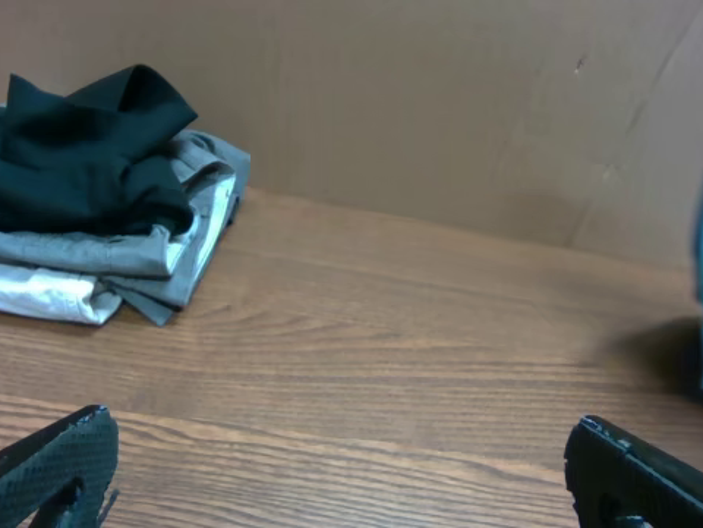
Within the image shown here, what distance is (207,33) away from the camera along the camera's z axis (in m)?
0.496

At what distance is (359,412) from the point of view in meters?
0.324

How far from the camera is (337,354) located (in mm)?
369

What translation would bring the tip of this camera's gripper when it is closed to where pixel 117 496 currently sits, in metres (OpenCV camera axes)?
(-0.118, 0.085, 0.145)

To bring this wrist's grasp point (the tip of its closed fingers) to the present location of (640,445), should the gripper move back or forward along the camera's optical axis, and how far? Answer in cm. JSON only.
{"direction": "back", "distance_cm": 1.8}

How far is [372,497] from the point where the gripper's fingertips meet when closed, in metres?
0.203

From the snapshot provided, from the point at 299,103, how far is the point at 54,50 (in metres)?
0.266

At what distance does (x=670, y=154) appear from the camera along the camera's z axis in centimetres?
59.6

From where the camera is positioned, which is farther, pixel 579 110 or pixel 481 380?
pixel 579 110

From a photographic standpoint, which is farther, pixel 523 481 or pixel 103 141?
pixel 103 141

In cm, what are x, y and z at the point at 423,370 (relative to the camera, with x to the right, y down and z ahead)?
(5.7, 8.4, 37.6)

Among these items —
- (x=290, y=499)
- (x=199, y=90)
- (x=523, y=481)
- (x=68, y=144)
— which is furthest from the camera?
(x=199, y=90)

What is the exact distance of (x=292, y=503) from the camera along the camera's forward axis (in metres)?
0.257

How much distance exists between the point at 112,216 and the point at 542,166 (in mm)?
495

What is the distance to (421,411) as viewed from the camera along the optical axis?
0.337 m

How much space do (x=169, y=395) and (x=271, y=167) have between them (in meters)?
0.348

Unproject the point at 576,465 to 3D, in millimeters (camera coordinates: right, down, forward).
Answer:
(44, 40, 93)

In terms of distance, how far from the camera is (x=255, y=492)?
25.8 cm

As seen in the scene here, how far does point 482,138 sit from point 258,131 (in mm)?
268

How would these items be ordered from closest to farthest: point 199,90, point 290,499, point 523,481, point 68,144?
point 290,499, point 523,481, point 68,144, point 199,90

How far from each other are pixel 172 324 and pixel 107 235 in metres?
0.079

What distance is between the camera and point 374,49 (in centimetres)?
51.2

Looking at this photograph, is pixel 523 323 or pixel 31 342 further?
pixel 523 323

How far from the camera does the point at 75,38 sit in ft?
1.626

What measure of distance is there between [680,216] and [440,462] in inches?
21.76

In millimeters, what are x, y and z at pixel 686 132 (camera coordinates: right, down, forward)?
(409, -161, 582)

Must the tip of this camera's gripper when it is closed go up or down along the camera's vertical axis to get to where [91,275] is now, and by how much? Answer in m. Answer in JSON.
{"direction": "up", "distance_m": 0.026}
